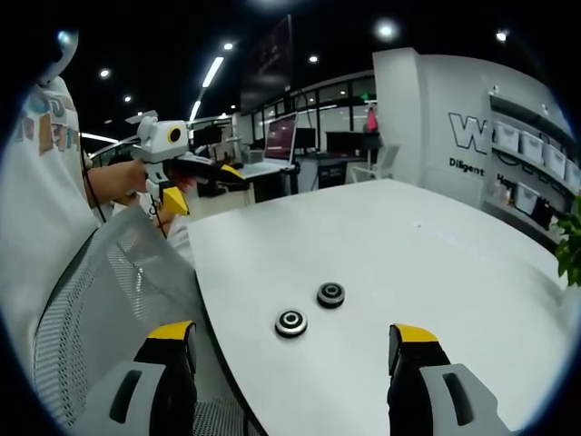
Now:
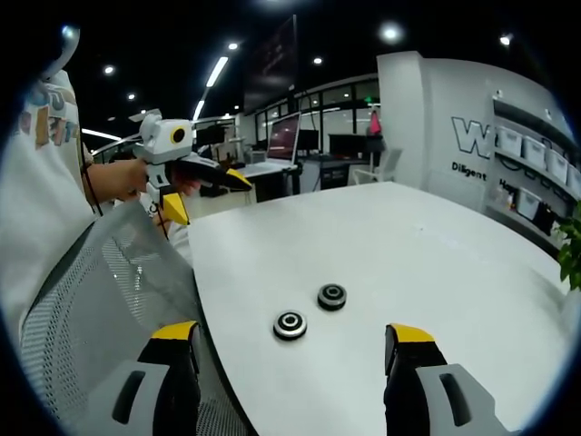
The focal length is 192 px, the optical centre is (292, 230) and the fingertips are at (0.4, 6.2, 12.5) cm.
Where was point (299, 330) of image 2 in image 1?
[299, 327]
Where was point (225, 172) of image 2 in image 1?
[220, 167]
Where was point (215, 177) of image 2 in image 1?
[211, 173]
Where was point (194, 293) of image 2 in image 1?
[197, 294]
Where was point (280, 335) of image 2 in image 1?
[282, 333]
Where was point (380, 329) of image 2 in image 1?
[379, 326]
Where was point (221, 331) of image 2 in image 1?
[225, 331]
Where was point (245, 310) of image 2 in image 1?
[247, 309]
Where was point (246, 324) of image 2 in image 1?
[247, 323]
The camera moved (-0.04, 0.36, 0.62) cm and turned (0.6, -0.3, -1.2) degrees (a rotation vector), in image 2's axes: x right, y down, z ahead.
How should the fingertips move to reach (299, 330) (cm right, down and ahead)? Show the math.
In image 1: (299, 327)
Lens distortion: small
Without the rotation = (299, 327) rotated by (-0.6, 0.3, 1.2) degrees = (298, 330)
Parallax in x = 298 - 299 = -1 px, too small to triangulate
Estimated depth ≈ 21.3 cm
Right of the camera ≈ 0.8 cm
Down from the camera ≈ 12.2 cm
From the fingertips = (right, down, depth) - fingertips = (0.8, 12.2, 21.3) - (0.4, 6.2, 12.5) = (0.4, 6.0, 8.8) cm
Between the fingers? no
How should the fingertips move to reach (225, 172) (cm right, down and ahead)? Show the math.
In image 1: (220, 167)
Lens distortion: small
Without the rotation = (220, 167) rotated by (-0.6, 0.3, 1.2) degrees = (223, 168)
Parallax in y = 168 - 172 = -4 px, too small to triangulate
Estimated depth ≈ 27.1 cm
Right of the camera ≈ -10.2 cm
Down from the camera ≈ -8.9 cm
From the fingertips = (right, down, depth) - fingertips = (-10.2, -8.9, 27.1) - (0.4, 6.2, 12.5) = (-10.6, -15.1, 14.6) cm
Between the fingers? no
